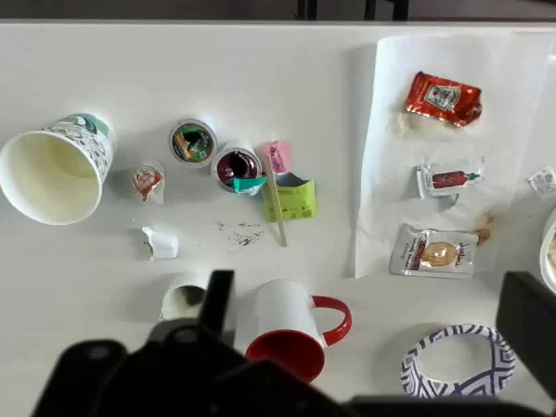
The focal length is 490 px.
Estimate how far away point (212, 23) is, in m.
0.47
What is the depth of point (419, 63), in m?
0.49
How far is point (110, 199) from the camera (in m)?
0.56
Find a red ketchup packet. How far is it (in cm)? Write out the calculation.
Pixel: (444, 99)
Edge pixels: (410, 90), (481, 111)
Span in the image = sqrt((481 - 410)^2 + (111 - 90)^2) = 74 px
Real span: about 7.9 cm
Distance = focal length * real span / span in the image = 490 * 7.9 / 74 = 52.3 cm
